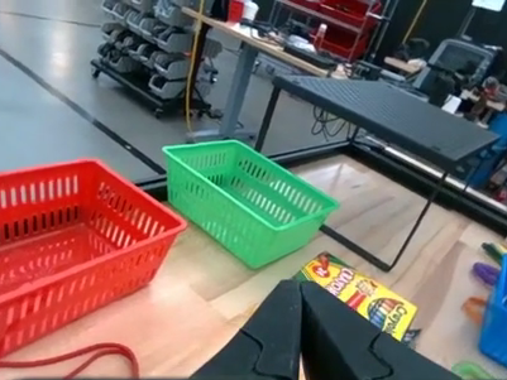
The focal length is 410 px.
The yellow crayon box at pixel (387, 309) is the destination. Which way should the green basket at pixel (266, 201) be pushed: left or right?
right

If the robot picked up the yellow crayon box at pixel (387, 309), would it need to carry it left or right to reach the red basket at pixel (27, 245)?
left

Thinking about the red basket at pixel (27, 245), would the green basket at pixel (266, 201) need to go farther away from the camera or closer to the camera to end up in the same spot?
closer

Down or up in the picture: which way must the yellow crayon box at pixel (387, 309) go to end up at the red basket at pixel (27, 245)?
up

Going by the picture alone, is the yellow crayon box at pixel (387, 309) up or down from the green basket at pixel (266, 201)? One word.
down

